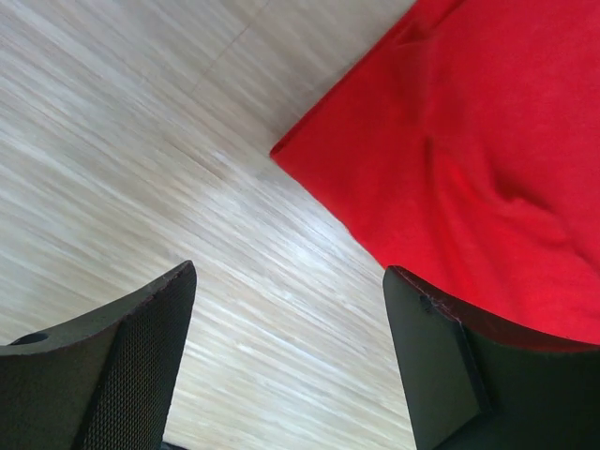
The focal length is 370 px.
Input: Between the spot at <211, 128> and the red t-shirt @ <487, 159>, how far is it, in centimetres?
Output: ~14.1 cm.
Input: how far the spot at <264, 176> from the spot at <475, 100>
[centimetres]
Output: ~10.8 cm.
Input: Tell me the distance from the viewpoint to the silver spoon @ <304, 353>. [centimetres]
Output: The camera can't see the silver spoon from here.
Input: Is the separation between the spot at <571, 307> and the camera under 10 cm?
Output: No.
